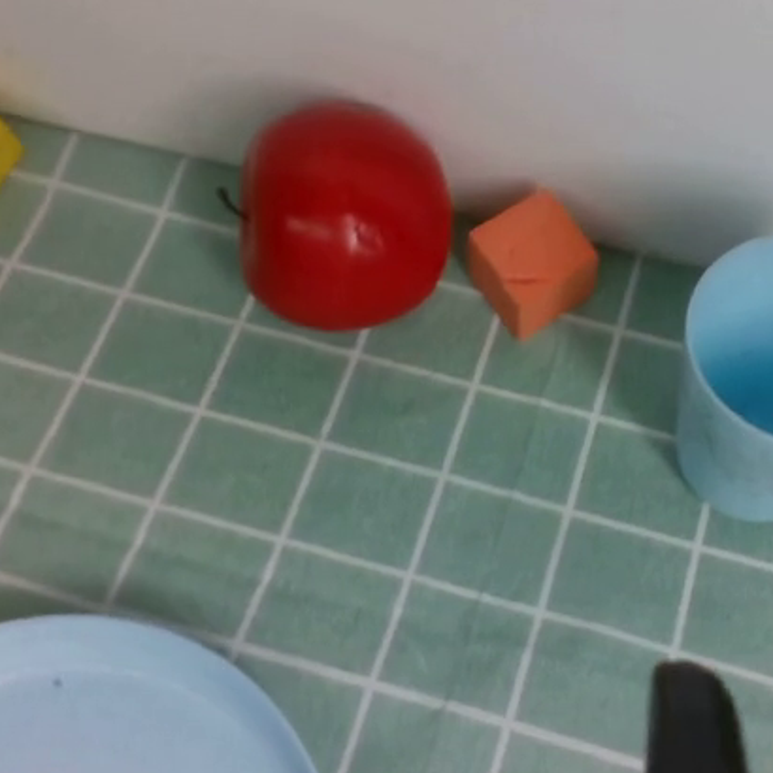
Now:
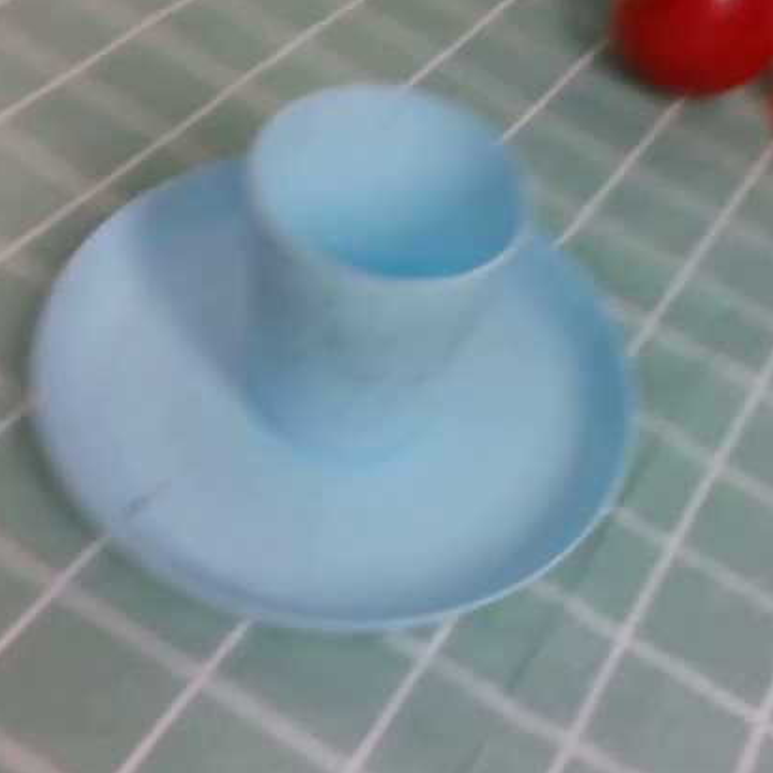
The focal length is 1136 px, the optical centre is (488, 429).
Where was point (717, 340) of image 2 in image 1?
[445, 665]
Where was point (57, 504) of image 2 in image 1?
out of view
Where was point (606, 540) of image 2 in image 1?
out of view
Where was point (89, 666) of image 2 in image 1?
out of view
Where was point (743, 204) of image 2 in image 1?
[461, 441]
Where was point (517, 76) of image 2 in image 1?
[180, 356]
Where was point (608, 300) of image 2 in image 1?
[316, 660]
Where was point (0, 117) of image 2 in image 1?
out of view
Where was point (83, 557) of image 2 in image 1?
out of view
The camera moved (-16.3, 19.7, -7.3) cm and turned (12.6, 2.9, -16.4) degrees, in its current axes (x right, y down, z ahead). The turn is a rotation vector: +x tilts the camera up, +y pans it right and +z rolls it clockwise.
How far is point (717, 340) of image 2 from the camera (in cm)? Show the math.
In image 1: (445, 665)
Lens distortion: small
Corrected for the turn = (445, 665) rotated by (-12.6, -2.9, 16.4) degrees = (275, 908)
Disparity in y = 908 - 340 = 568 px
Pixels from centre = 908 - 429 = 479 px
Depth = (focal length · move down - pixels from centre · move ahead) / disparity = (1136 · 19.7 - 479 · (-7.3)) / 568 = (22379.2 - (-3496.7)) / 568 = 25875.9 / 568 = 45.6 cm
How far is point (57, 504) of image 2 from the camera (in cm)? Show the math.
In image 1: out of view, so can't triangulate
Estimated depth ≈ 33.6 cm
